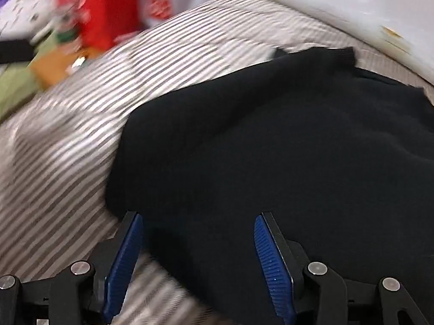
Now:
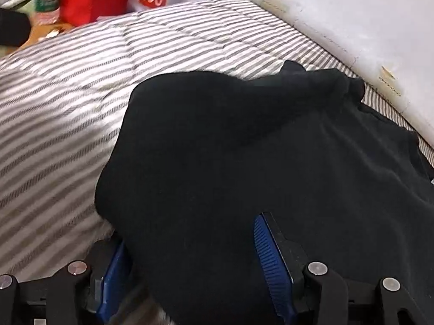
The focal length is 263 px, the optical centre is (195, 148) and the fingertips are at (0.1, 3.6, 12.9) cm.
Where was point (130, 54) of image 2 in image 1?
[137, 74]
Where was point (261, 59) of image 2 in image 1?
[256, 49]
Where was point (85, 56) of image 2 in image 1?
[101, 85]
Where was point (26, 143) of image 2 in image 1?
[67, 162]
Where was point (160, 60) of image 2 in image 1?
[162, 74]
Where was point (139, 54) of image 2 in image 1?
[145, 72]
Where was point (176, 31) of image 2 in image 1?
[175, 44]
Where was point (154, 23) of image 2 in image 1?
[156, 41]
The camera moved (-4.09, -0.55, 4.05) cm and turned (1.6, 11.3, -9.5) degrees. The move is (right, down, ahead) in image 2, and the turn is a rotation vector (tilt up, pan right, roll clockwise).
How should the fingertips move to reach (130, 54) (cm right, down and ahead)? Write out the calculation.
Match in image 1: (137, 74)
Lens distortion: too large to triangulate
Depth by eye ≈ 24.3 cm
Right of the camera ≈ -6.5 cm
Down from the camera ≈ -9.3 cm
Offset = (right, down, depth) − fingertips = (-6.5, -9.3, 24.3) − (0.1, 3.6, 12.9) = (-6.6, -12.9, 11.4) cm
Between the fingers? no
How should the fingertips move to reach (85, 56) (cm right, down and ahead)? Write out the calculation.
Match in image 1: (101, 85)
Lens distortion: too large to triangulate
Depth by eye ≈ 22.4 cm
Right of the camera ≈ -10.5 cm
Down from the camera ≈ -8.7 cm
Offset = (right, down, depth) − fingertips = (-10.5, -8.7, 22.4) − (0.1, 3.6, 12.9) = (-10.6, -12.3, 9.5) cm
Between the fingers? no
